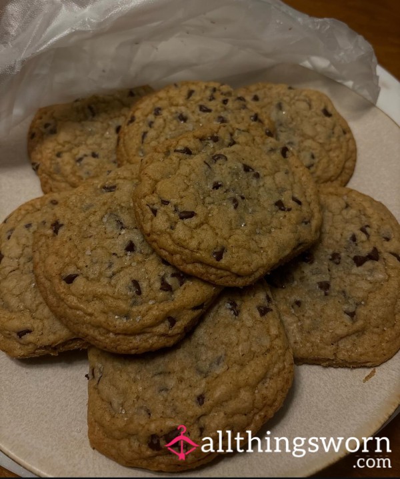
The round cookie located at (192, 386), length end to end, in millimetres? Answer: Roughly 90 mm
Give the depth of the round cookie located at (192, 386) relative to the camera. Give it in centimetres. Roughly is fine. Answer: Roughly 27 cm
